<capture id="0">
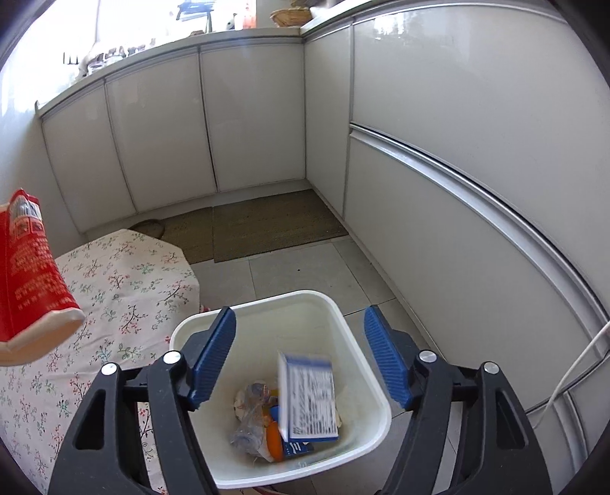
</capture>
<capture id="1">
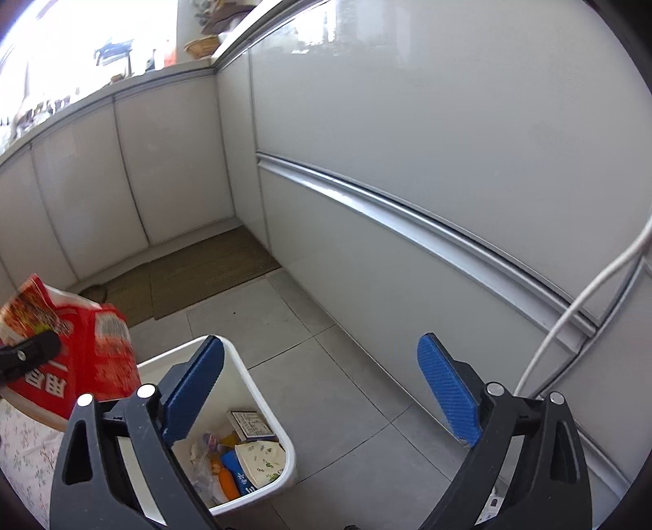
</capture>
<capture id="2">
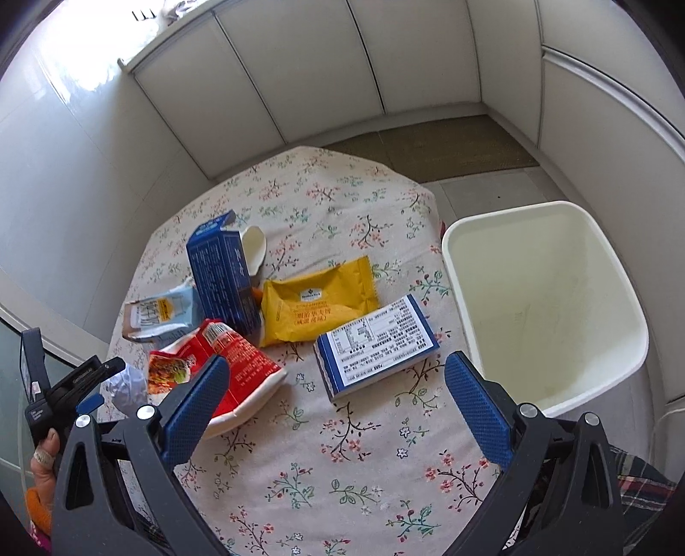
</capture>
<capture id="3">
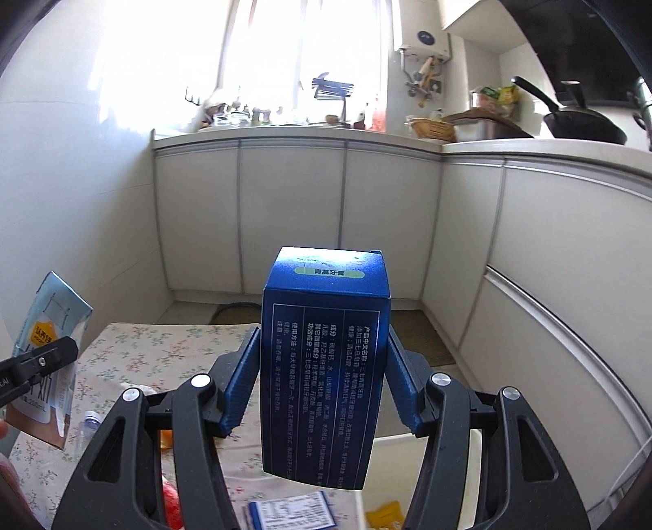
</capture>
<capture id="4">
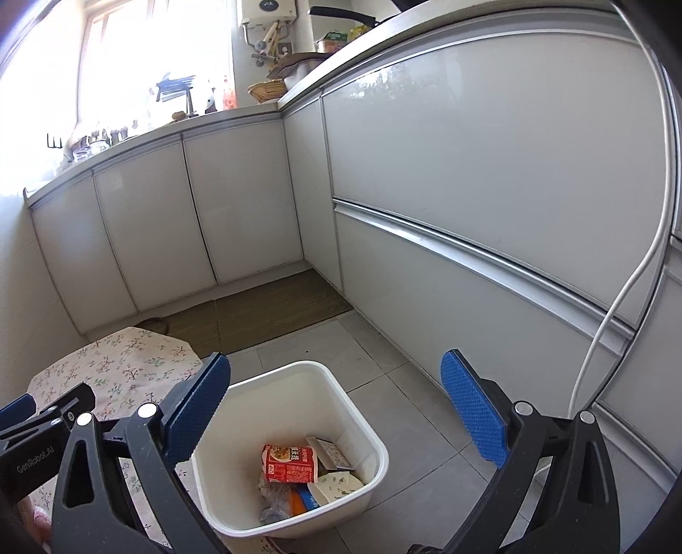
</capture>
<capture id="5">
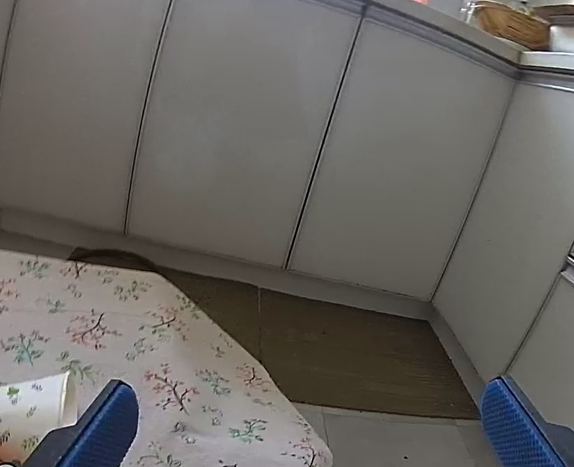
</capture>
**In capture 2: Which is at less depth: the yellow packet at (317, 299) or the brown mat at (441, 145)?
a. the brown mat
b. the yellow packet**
b

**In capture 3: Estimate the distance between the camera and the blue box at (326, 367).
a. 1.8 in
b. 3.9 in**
b

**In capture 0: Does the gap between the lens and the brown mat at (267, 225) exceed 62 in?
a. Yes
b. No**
b

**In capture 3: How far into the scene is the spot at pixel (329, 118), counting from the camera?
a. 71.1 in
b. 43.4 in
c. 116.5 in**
b

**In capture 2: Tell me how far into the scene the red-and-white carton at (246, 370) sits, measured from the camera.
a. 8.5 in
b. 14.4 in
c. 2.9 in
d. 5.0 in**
a

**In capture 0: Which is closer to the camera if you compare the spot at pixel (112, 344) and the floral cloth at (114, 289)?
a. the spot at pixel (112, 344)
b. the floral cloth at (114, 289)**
a

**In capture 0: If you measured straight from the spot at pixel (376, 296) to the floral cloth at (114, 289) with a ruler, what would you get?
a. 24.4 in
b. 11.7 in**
a

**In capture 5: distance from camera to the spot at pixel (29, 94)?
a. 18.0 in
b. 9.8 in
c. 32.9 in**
c

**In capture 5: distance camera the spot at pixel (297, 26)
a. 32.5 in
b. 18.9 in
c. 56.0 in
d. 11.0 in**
a

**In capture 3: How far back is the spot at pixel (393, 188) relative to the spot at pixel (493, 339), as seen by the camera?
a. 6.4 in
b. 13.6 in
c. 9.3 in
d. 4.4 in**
b

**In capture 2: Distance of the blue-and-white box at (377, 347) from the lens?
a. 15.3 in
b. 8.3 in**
b

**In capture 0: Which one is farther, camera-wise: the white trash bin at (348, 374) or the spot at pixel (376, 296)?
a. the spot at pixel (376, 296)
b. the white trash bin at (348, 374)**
a

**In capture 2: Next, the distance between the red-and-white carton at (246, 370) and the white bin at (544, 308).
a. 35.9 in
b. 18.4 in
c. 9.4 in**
b

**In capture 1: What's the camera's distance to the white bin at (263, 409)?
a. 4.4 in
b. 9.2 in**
b

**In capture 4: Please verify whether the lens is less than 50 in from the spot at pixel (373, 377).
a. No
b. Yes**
b

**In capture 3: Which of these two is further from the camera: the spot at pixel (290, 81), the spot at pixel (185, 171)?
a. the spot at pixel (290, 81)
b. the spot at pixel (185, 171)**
a

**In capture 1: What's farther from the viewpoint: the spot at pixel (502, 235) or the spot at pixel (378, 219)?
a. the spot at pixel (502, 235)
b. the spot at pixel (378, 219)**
b

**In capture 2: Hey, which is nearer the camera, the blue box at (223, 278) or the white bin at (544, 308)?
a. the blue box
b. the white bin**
a

